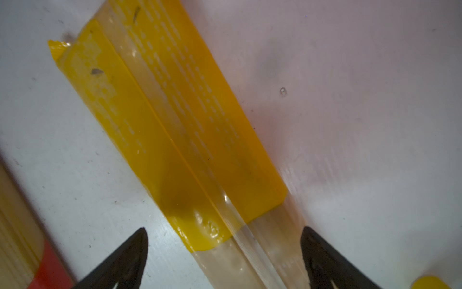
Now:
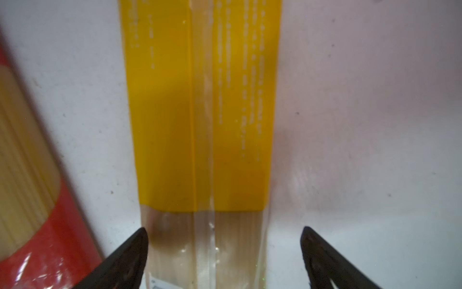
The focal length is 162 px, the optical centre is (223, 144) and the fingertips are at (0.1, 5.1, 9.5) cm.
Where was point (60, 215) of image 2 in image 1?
[44, 273]
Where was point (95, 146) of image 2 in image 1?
[72, 210]
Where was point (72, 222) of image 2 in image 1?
[56, 276]
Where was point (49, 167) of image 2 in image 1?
[33, 231]
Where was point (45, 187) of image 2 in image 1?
[29, 249]
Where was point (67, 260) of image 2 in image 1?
out of view
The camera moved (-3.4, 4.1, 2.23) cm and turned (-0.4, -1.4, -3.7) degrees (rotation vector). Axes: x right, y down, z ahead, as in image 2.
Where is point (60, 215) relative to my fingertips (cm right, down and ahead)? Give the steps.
In image 1: (44, 273)
Lens distortion: small, but non-square pixels can throw off triangulation
Estimated depth ≈ 11.5 cm
Right of the camera ≈ -11.6 cm
Down from the camera ≈ 4.7 cm
Offset = (right, down, depth) − fingertips = (-11.6, 4.7, 11.5) − (0.1, 5.1, 9.5) = (-11.7, -0.4, 2.0) cm
Is that point where the fingertips would close? no
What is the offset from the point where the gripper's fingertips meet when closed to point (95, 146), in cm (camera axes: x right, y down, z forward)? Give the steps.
In image 1: (72, 210)
Lens distortion: small, but non-square pixels can throw off triangulation
Estimated depth ≈ 11.6 cm
Right of the camera = (x − centre x) × depth ÷ focal length = (95 − 223) × 11.6 ÷ 162 = -9.2 cm
Down from the camera = (y − centre y) × depth ÷ focal length = (146 − 144) × 11.6 ÷ 162 = 0.1 cm
Offset = (right, down, depth) − fingertips = (-9.2, 0.1, 11.6) − (0.1, 5.1, 9.5) = (-9.3, -5.0, 2.1) cm
Is that point where the fingertips would close? no
